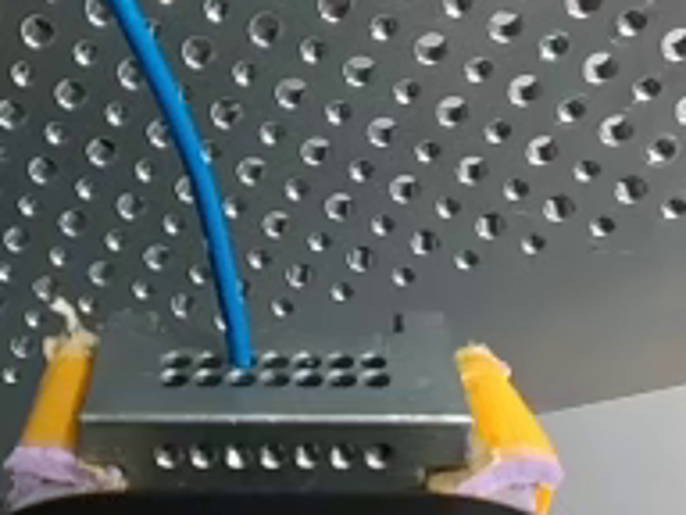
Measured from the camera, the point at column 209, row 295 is 339mm away.
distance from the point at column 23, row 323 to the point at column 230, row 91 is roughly 113mm
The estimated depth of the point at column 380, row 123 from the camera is 307mm.
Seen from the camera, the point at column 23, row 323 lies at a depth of 349mm.
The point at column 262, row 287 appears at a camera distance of 337mm.
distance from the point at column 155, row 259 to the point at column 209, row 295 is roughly 20mm
